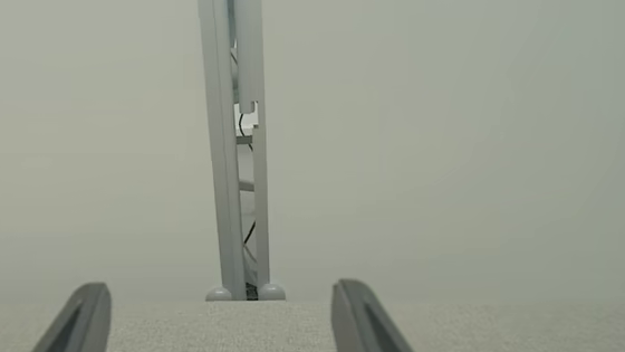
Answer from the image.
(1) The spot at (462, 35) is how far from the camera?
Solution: 71.0 centimeters
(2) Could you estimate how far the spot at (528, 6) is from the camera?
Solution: 70.7 centimeters
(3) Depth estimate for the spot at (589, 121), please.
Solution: 74.8 centimeters
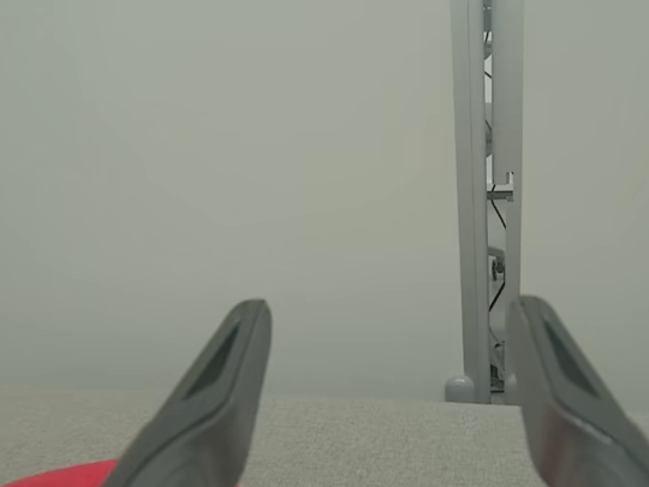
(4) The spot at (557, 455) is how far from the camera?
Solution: 7.7 centimeters
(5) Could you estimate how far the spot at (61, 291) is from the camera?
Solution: 84.8 centimeters
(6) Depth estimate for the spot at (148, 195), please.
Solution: 77.5 centimeters
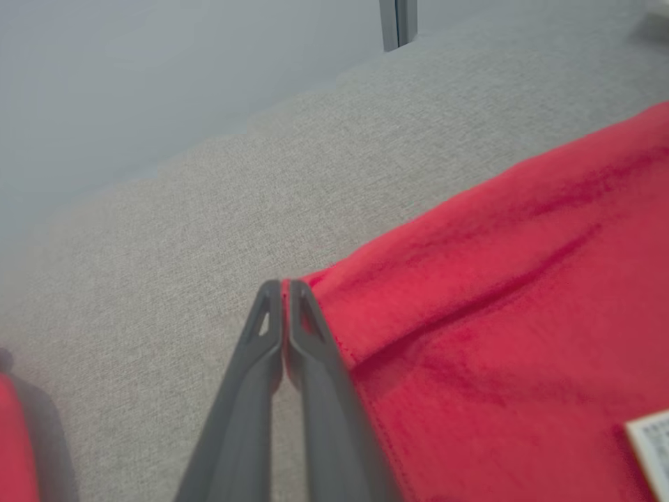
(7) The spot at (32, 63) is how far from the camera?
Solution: 39.6 centimeters
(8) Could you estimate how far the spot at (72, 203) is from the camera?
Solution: 30.6 centimeters
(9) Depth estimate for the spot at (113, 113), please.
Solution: 47.7 centimeters
